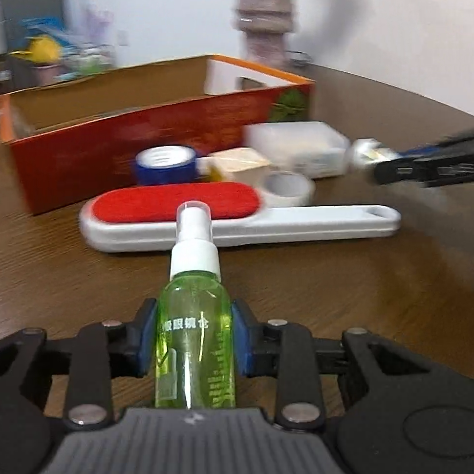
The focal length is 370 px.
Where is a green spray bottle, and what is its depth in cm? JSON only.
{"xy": [196, 371], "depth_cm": 11.5}
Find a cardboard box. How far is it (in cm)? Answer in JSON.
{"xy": [74, 138], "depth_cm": 28.2}
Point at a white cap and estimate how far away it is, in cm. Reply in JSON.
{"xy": [196, 252], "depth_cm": 15.8}
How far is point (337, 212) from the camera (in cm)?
24.9
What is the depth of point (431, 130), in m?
0.45
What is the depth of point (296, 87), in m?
0.36
